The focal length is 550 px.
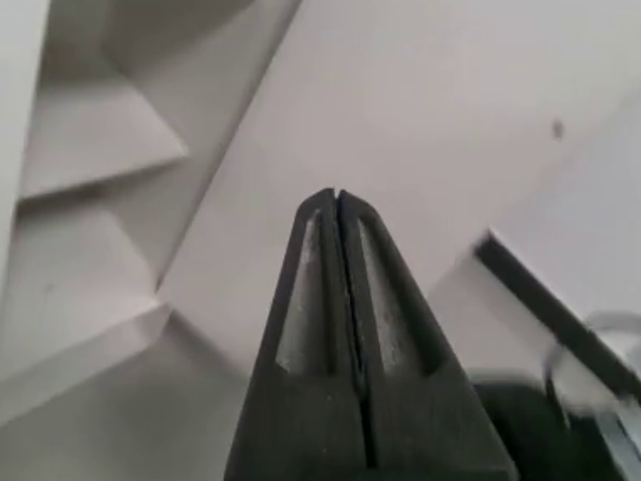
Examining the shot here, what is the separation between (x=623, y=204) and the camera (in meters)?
1.123

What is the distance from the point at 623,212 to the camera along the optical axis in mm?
1128

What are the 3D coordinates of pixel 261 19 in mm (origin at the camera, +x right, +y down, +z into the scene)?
(-39, -142, 350)

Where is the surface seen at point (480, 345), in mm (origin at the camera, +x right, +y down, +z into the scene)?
(316, 211, 1124)

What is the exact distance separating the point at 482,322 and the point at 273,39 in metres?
0.943

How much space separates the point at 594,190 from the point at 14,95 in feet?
3.755

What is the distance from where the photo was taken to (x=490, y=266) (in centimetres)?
128.3

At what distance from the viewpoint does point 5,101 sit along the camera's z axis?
0.712ft

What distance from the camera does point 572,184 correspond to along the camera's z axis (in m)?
1.150

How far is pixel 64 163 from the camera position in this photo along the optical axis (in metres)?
0.354

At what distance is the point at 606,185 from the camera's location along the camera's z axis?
3.667 ft

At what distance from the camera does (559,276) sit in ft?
4.040

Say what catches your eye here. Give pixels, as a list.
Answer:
- open door (460, 74)
